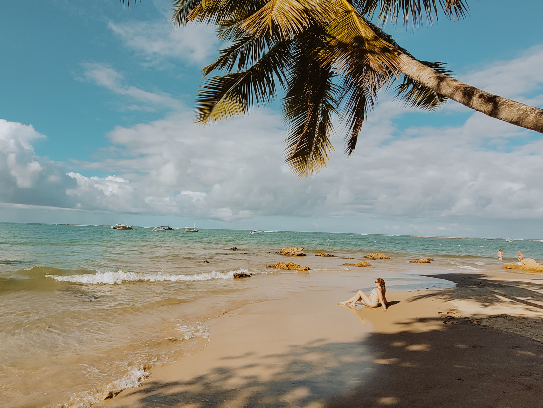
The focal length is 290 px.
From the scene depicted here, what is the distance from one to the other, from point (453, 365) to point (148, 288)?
29.9ft

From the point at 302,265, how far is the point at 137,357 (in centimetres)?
1420

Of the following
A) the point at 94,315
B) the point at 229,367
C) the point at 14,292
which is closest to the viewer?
the point at 229,367

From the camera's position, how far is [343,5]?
4.77 metres

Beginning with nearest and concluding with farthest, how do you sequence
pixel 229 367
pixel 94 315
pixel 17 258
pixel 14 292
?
pixel 229 367 < pixel 94 315 < pixel 14 292 < pixel 17 258

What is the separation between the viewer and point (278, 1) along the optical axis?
4200mm

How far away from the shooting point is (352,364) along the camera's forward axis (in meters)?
3.81

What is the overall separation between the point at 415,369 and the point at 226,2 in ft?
25.9

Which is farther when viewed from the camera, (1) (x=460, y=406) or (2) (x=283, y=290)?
(2) (x=283, y=290)

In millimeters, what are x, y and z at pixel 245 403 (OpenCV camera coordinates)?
(-258, 2038, 2962)

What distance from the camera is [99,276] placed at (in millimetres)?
11587

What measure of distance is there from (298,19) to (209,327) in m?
5.63

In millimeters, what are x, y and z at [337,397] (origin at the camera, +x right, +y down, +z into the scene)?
(694, 2014, 2977)

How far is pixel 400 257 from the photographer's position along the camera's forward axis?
26946mm

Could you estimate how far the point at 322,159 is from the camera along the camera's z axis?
26.7ft

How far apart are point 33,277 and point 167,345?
30.3 ft

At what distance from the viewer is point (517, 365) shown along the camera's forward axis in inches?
133

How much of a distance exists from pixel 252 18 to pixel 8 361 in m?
6.23

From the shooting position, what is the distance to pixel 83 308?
23.9 feet

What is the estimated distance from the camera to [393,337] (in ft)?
16.1

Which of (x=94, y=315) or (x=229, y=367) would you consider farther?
(x=94, y=315)

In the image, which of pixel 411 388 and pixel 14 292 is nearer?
pixel 411 388

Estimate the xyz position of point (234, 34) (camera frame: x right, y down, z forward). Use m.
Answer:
(-1.01, -4.67, 8.04)
